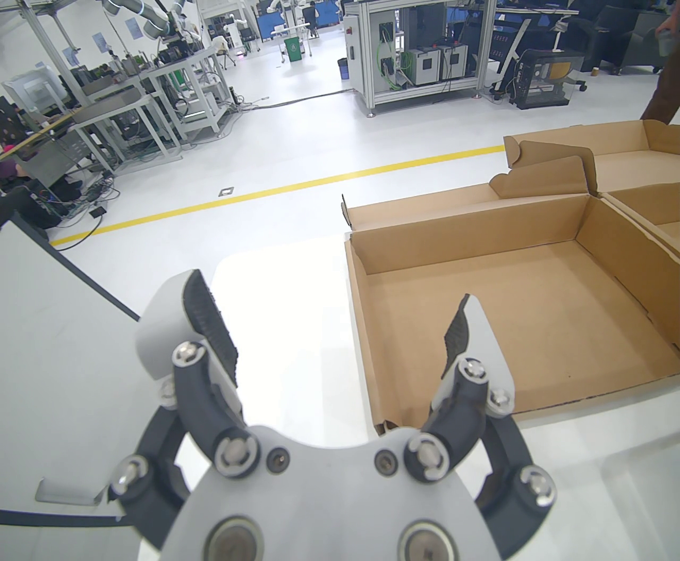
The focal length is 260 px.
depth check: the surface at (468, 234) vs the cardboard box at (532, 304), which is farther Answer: The surface at (468, 234)
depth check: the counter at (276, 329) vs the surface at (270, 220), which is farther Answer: The surface at (270, 220)
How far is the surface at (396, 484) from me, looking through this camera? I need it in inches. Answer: 2.1 in
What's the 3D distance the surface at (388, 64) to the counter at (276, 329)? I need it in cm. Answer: 309.6 cm
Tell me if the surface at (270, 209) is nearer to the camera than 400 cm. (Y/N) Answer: Y
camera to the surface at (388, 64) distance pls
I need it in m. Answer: 2.397 m
